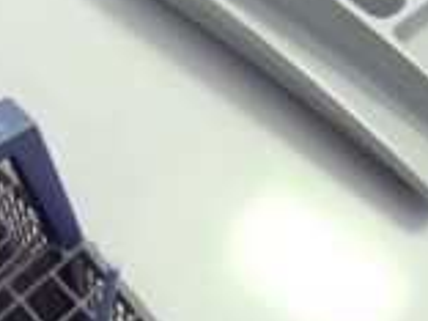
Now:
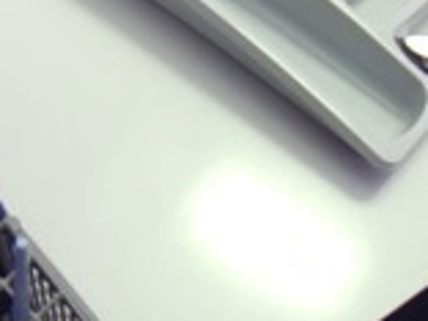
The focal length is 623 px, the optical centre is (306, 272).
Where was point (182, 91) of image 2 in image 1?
[239, 123]
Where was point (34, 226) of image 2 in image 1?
[105, 250]
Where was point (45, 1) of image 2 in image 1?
[104, 32]
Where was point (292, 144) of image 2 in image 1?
[345, 176]
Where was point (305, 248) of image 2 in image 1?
[358, 277]
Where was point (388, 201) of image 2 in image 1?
out of view
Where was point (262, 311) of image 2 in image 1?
out of view
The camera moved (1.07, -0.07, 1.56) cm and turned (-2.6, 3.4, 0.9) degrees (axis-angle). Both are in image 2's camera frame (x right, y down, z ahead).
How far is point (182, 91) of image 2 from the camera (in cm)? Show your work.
In image 1: (239, 123)
Lens distortion: too large to triangulate
Estimated depth ≈ 41.8 cm
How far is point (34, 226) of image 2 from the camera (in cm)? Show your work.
In image 1: (105, 250)
Lens distortion: too large to triangulate
Estimated depth ≈ 35.1 cm
